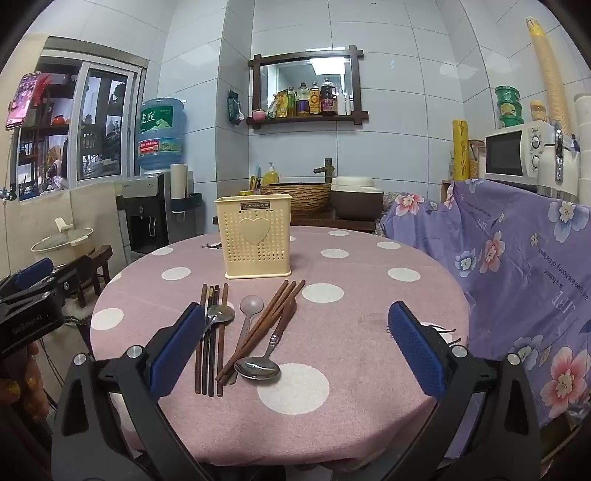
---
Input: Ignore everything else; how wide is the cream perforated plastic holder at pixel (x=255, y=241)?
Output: In reality, the cream perforated plastic holder at pixel (x=255, y=241) is 13.0 centimeters wide.
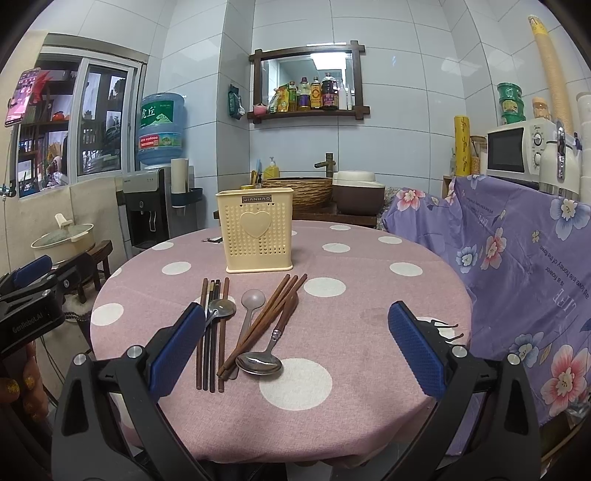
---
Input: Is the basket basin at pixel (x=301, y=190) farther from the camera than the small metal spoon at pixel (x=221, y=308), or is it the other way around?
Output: Out of the basket basin at pixel (x=301, y=190) and the small metal spoon at pixel (x=221, y=308), the one further from the camera is the basket basin.
